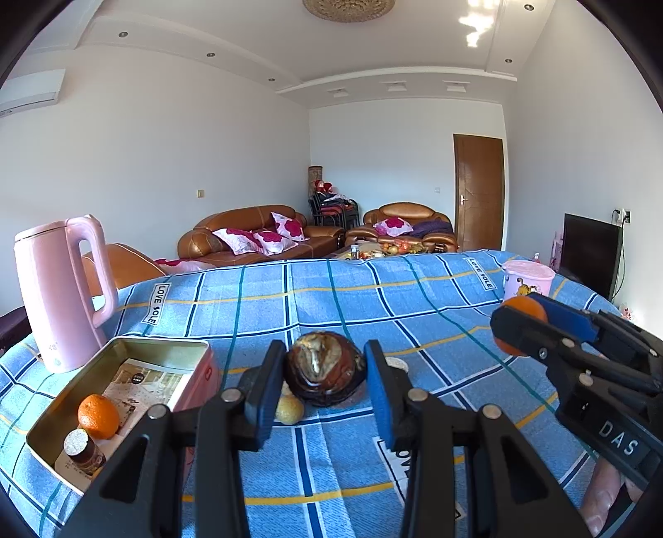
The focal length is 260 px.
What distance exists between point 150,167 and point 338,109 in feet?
11.534

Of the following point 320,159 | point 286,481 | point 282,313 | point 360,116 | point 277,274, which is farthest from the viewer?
point 320,159

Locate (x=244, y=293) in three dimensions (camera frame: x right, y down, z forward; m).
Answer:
(-0.132, 0.018, 0.405)

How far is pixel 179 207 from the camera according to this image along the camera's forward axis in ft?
7.342

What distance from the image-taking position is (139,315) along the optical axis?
35.1 centimetres

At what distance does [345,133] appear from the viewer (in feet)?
13.116

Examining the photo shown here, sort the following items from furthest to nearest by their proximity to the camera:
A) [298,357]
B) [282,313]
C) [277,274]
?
1. [277,274]
2. [282,313]
3. [298,357]

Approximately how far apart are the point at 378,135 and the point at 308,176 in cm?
148.4

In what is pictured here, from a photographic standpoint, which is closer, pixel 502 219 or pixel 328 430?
pixel 328 430

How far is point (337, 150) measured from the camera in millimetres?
4151

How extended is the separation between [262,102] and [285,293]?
3.870 m

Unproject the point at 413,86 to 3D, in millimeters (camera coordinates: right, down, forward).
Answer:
(1398, -3079, 2888)

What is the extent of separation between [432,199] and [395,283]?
13.097 ft

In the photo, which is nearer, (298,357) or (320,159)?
(298,357)

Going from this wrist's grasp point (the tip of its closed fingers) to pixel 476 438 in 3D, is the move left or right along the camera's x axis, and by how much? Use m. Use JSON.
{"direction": "right", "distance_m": 0.048}

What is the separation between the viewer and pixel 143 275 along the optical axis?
0.910 m

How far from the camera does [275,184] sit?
3.588 m

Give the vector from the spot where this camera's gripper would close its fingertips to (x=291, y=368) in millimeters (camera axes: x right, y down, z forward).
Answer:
(-14, 2, -25)

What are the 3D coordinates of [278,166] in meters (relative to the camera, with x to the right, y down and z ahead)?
(-0.708, -1.807, 3.595)

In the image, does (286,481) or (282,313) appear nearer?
(286,481)

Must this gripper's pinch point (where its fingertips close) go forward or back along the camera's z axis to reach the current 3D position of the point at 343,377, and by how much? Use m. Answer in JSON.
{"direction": "back", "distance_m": 0.028}

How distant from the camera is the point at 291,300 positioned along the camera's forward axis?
1.297 ft

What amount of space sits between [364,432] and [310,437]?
45 millimetres

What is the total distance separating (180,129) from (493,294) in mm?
2963

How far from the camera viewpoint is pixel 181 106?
1920 mm

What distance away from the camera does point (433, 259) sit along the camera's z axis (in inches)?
18.78

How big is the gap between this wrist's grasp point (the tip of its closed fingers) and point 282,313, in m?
0.252
